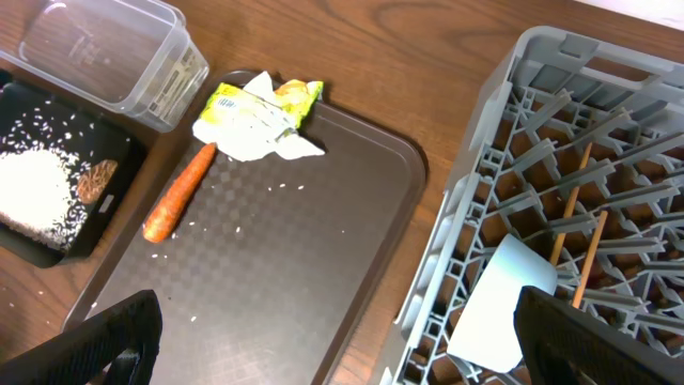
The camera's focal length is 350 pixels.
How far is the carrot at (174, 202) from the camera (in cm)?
40.7
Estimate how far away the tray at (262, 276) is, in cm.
42.1
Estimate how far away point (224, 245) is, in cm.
41.2
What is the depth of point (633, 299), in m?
0.32
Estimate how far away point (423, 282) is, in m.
0.33
